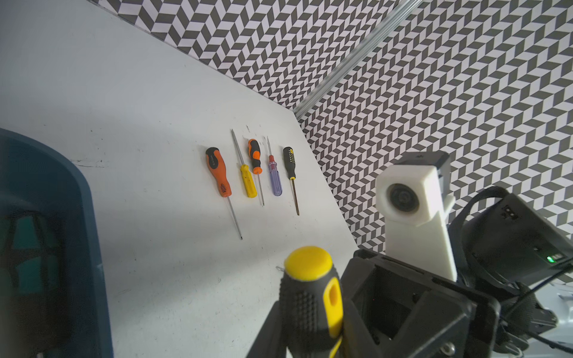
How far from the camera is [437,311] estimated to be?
0.111 m

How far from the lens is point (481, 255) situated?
0.165m

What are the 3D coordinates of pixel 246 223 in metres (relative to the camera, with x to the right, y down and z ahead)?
(-0.105, 0.054, 0.368)

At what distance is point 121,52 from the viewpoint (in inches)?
13.13

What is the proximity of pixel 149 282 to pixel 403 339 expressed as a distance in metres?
0.253

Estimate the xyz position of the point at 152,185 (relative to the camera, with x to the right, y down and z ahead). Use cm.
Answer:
(-20.6, -0.9, 27.1)

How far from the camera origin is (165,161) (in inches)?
11.87

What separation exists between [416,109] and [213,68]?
620 mm

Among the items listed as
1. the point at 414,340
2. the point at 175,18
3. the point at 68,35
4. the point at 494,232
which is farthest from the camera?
the point at 175,18

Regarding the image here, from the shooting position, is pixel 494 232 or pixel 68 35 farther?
pixel 68 35

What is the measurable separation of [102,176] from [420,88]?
2.601 ft

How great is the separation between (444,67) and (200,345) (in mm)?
846

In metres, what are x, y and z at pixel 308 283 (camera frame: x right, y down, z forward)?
(0.002, 0.032, 0.074)

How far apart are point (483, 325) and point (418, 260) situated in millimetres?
46

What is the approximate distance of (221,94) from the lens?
0.495 meters

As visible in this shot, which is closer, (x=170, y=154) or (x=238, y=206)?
(x=170, y=154)

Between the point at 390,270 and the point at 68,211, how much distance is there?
256 millimetres

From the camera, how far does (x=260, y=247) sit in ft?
1.202

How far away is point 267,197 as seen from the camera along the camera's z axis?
0.450 meters

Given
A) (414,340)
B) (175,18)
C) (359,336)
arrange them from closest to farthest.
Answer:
(359,336) < (414,340) < (175,18)

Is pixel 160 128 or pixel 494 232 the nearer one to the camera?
pixel 494 232

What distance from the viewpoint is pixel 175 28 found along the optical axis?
42.2cm

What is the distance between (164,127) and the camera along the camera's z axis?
327mm
